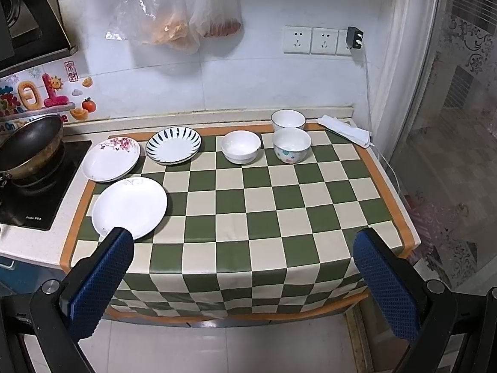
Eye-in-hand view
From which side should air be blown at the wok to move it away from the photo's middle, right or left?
Right.
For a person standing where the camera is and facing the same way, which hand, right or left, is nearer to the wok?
Left.
